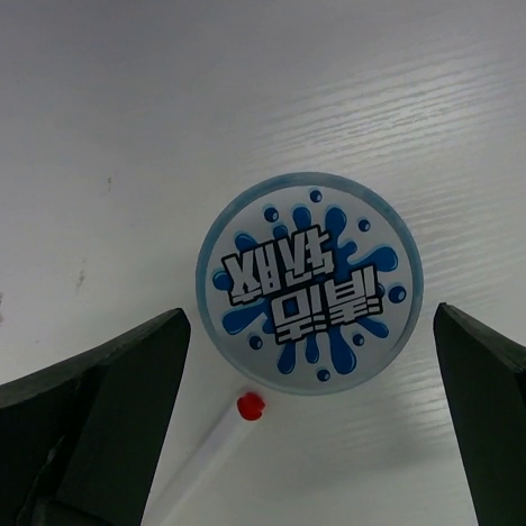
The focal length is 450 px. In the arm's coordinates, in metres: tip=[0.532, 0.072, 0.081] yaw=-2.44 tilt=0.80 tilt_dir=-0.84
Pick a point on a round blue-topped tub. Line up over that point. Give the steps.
Round blue-topped tub: at (308, 281)
Going straight down, the gripper lands at: (310, 316)
Offset right in the image ≈ 0.002 m
Offset up in the image ≈ 0.014 m
Image right, in the arm's axes = (cos(yaw), sin(yaw)) = (cos(-2.44), sin(-2.44)) = (-0.764, -0.645)
Image up, in the arm's axes = (-sin(yaw), cos(yaw)) = (0.645, -0.764)
Move = offset right × image right + offset up × image up = 0.002 × (-0.764, -0.645) + 0.014 × (0.645, -0.764) = (0.008, -0.012) m
Goal = tip + move = (0.532, 0.072) + (0.008, -0.012) = (0.540, 0.060) m
Distance to move = √(0.008² + (-0.012)²) = 0.014 m
Lined up before the move (within 0.02 m)? 0.014 < 0.02, so yes
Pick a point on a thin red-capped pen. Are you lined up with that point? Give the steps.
Thin red-capped pen: at (217, 442)
Going straight down, the gripper lands at: (310, 316)
Offset right in the image ≈ -0.047 m
Offset up in the image ≈ -0.069 m
Image right, in the arm's axes = (cos(yaw), sin(yaw)) = (cos(-2.44), sin(-2.44)) = (-0.764, -0.645)
Image up, in the arm's axes = (-sin(yaw), cos(yaw)) = (0.645, -0.764)
Move = offset right × image right + offset up × image up = -0.047 × (-0.764, -0.645) + (-0.069) × (0.645, -0.764) = (-0.009, 0.083) m
Goal = tip + move = (0.532, 0.072) + (-0.009, 0.083) = (0.523, 0.155) m
Distance to move = √((-0.009)² + 0.083²) = 0.083 m
Lined up (within 0.02 m)? 0.083 ≥ 0.02, so no
